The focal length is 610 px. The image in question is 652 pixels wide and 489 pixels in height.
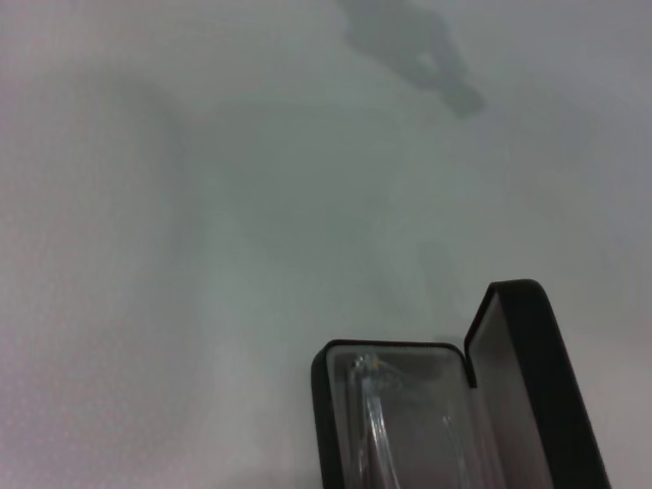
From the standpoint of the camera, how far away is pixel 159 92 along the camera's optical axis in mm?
266

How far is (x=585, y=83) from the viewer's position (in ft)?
1.367

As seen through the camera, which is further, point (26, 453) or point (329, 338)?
point (329, 338)

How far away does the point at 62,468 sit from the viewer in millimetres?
182

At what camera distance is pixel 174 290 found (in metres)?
0.224

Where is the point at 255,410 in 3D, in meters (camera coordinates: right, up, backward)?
(-0.027, -0.057, -0.215)

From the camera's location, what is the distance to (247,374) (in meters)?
0.220

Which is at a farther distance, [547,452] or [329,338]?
[329,338]

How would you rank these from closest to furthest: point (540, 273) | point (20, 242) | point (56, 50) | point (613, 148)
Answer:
1. point (20, 242)
2. point (56, 50)
3. point (540, 273)
4. point (613, 148)

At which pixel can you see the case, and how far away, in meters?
(329, 429), 0.216 meters

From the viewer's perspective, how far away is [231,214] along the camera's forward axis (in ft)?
0.822

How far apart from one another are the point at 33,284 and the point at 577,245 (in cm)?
26.0

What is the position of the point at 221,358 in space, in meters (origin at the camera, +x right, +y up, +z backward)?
(-0.039, -0.040, -0.219)

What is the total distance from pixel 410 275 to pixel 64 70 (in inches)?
6.56

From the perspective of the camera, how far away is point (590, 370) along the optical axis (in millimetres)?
289

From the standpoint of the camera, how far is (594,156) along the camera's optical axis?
0.376 m

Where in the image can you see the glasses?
(369, 422)

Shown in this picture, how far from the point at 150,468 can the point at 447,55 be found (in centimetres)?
28.6

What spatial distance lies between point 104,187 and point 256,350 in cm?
8.3
